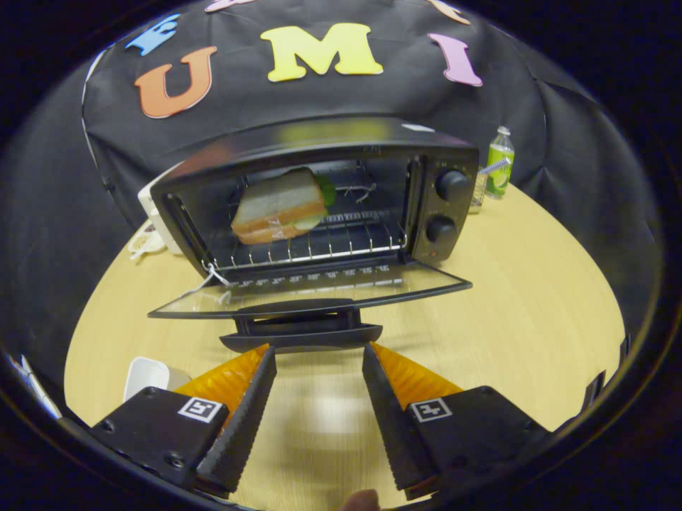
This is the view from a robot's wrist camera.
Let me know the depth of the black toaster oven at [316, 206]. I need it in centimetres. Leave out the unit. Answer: 26.5
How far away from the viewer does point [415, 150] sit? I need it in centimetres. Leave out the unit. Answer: 18.2
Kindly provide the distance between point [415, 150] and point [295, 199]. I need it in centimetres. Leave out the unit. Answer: 15.5
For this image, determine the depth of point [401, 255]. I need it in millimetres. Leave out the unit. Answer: 282
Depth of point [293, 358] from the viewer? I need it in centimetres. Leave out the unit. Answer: 20.5
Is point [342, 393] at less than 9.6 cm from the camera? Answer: no
